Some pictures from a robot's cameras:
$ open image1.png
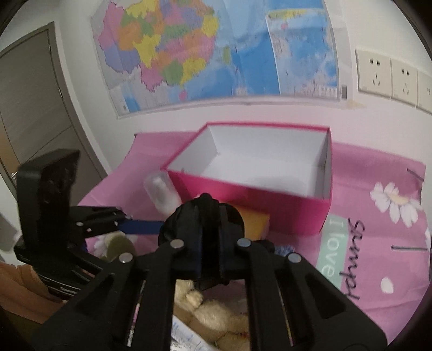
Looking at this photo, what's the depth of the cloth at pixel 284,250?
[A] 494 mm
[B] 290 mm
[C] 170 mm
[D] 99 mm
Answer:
C
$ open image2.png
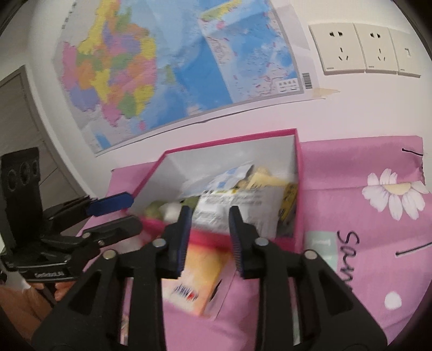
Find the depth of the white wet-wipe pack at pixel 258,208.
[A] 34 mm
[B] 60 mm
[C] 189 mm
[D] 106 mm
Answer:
C
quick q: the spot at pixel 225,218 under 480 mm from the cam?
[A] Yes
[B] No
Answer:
A
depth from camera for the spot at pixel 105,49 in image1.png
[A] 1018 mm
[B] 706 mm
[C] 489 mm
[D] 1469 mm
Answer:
C
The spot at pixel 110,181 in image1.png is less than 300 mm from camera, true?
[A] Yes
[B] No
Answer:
B
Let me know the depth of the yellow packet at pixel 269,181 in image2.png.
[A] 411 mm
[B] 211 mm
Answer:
B
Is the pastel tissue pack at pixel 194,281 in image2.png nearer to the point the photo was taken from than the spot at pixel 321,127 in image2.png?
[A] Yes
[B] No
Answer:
A
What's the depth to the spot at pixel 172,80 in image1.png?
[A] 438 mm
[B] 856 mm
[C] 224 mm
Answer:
A
